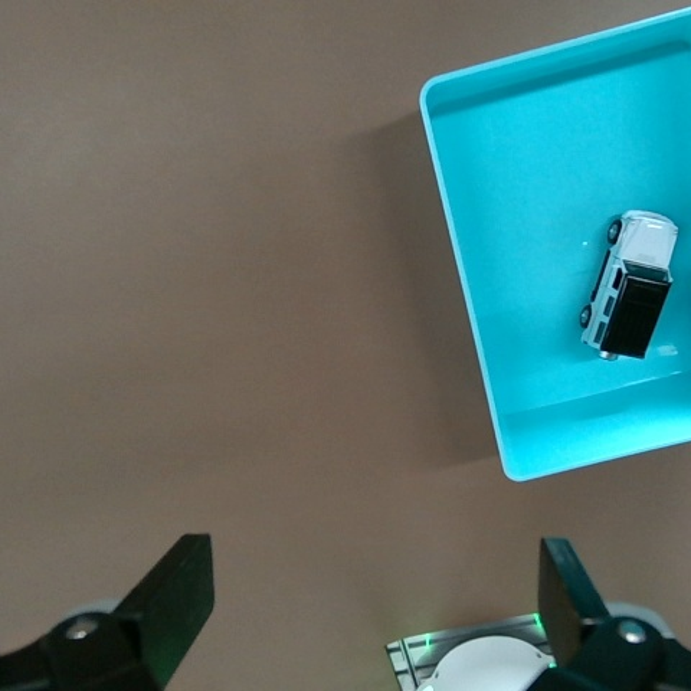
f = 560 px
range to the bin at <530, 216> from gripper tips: 393 millimetres
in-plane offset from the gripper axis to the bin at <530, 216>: Right: 115 millimetres, then up: 137 millimetres
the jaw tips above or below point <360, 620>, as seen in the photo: Above
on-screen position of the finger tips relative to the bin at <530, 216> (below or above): Below
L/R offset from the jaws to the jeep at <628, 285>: Right: 190 millimetres
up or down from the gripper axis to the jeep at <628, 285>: Up
